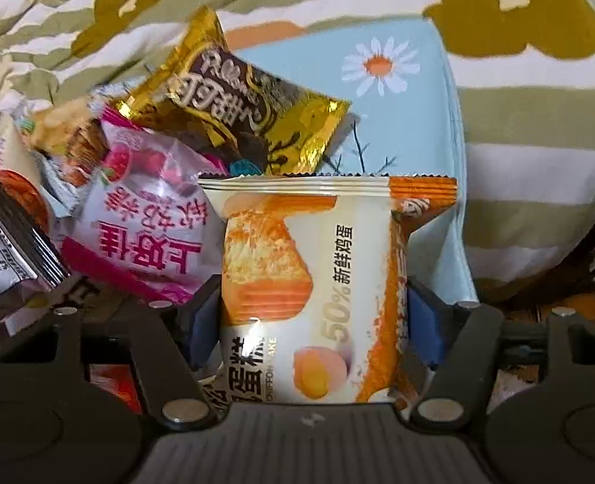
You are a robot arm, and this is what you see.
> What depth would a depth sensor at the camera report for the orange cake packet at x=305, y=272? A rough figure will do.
About 115 millimeters
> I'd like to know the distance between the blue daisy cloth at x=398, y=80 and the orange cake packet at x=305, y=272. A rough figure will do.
About 188 millimeters
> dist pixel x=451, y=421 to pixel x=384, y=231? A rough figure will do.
About 67 millimeters
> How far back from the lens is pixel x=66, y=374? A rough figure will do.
About 67 millimeters
